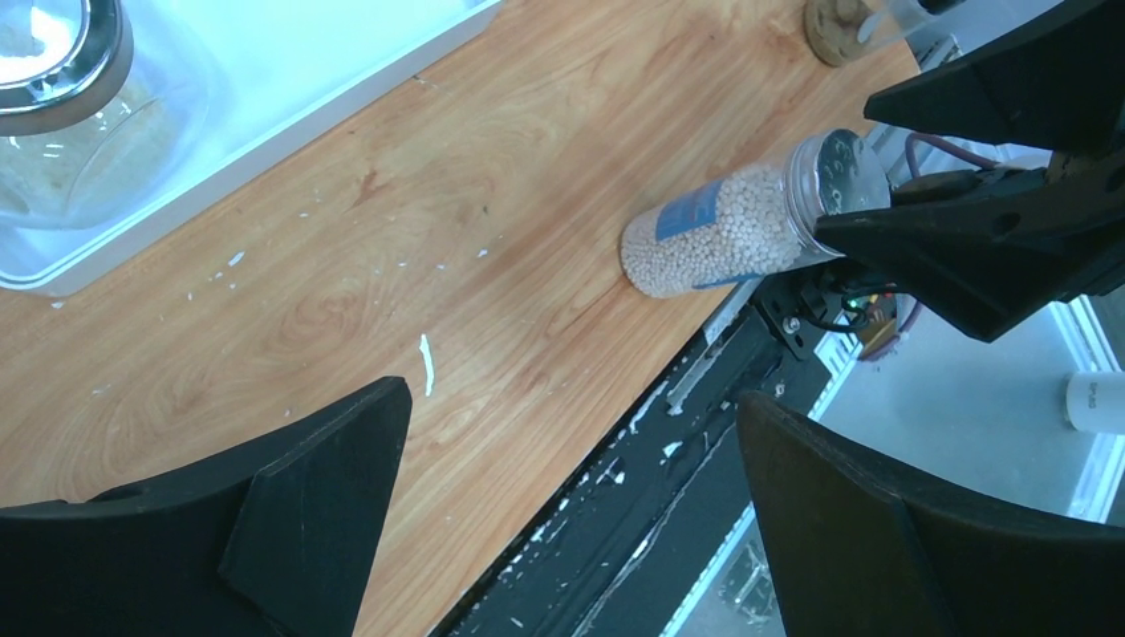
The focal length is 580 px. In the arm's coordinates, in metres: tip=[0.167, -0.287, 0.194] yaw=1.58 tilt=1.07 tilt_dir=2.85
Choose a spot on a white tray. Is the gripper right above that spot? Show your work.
White tray: at (307, 63)
Where the gripper would land: (415, 392)
Offset right in the picture ~ -0.066 m
Offset up in the picture ~ 0.167 m
Picture right, in the arm's axes = (cos(yaw), sin(yaw)) = (cos(1.58), sin(1.58)) = (-0.009, 1.000)
Picture up, in the arm's axes = (-sin(yaw), cos(yaw)) = (-1.000, -0.009)
Move = offset right * picture right + offset up * picture up = -0.066 * (-0.009, 1.000) + 0.167 * (-1.000, -0.009) = (-0.166, -0.068) m
Goal = tip + move = (0.167, -0.287) + (-0.166, -0.068) = (0.001, -0.355) m
Length of the move = sqrt((-0.166)**2 + (-0.068)**2) = 0.179 m
Lined up (within 0.02 m)? 0.179 >= 0.02, so no
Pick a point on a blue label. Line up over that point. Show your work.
Blue label: at (689, 212)
Where the gripper would land: (415, 392)
Offset right in the picture ~ 0.123 m
Offset up in the picture ~ 0.098 m
Picture right, in the arm's axes = (cos(yaw), sin(yaw)) = (cos(1.58), sin(1.58)) = (-0.009, 1.000)
Picture up, in the arm's axes = (-sin(yaw), cos(yaw)) = (-1.000, -0.009)
Move = offset right * picture right + offset up * picture up = 0.123 * (-0.009, 1.000) + 0.098 * (-1.000, -0.009) = (-0.099, 0.122) m
Goal = tip + move = (0.167, -0.287) + (-0.099, 0.122) = (0.068, -0.165) m
Length of the move = sqrt((-0.099)**2 + 0.122**2) = 0.157 m
Lined up already (within 0.02 m)? 0.157 >= 0.02, so no
